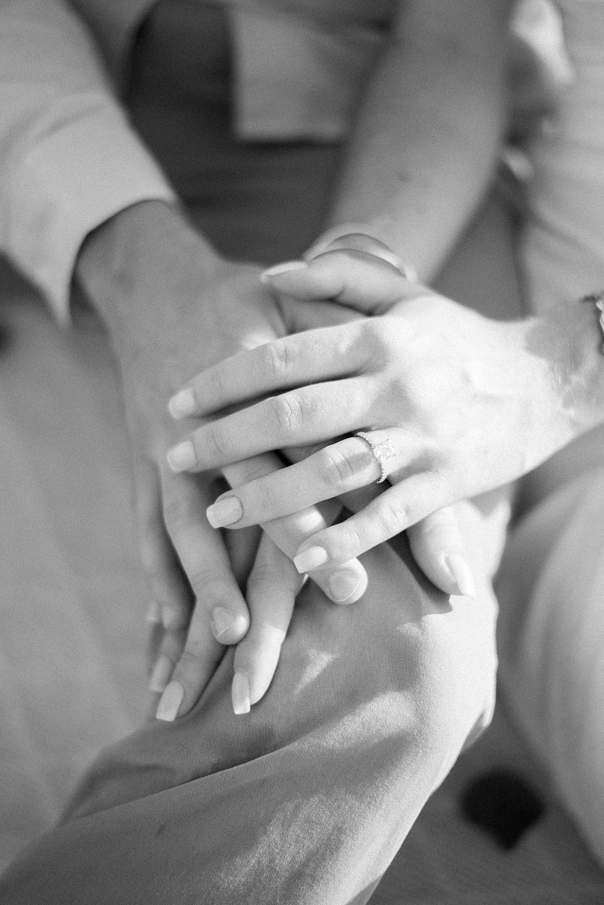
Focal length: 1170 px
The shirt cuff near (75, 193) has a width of 4.5 inches.
